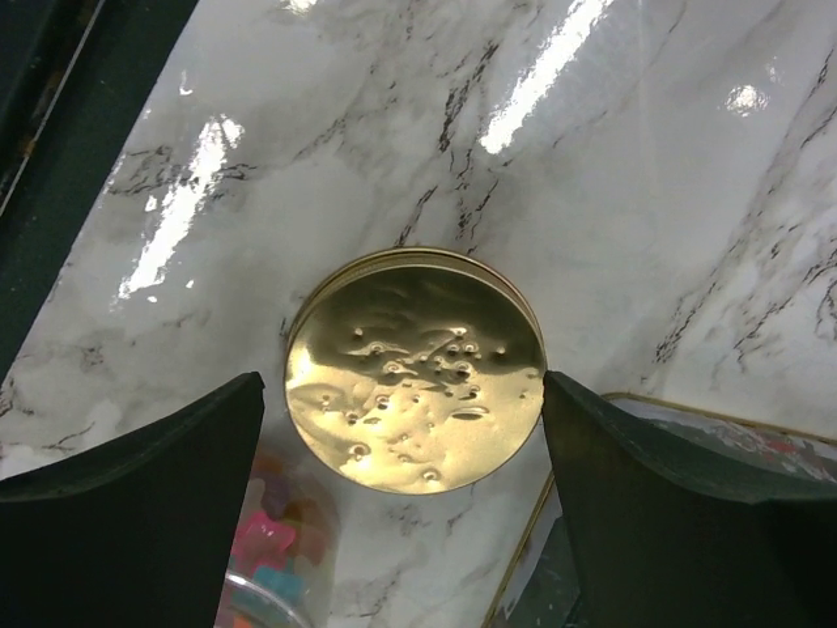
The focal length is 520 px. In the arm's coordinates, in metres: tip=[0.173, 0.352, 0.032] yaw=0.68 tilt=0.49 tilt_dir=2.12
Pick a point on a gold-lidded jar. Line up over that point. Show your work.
Gold-lidded jar: pixel (416, 365)
Going straight down, the gripper lands at: (400, 370)
Offset right in the picture ≈ 0.005 m
Offset up in the picture ≈ 0.001 m
Picture right, in the arm's axes = (cos(yaw), sin(yaw)) = (cos(0.68), sin(0.68)) = (0.778, 0.629)
Picture up, in the arm's axes = (-sin(yaw), cos(yaw)) = (-0.629, 0.778)
Move = offset right × picture right + offset up × picture up = 0.005 × (0.778, 0.629) + 0.001 × (-0.629, 0.778) = (0.003, 0.004) m
Target = tip + move = (0.173, 0.352) + (0.003, 0.004) = (0.176, 0.356) m
Distance to move = √(0.003² + 0.004²) = 0.005 m
Lined up before moving (within 0.02 m)? 0.005 < 0.02, so yes
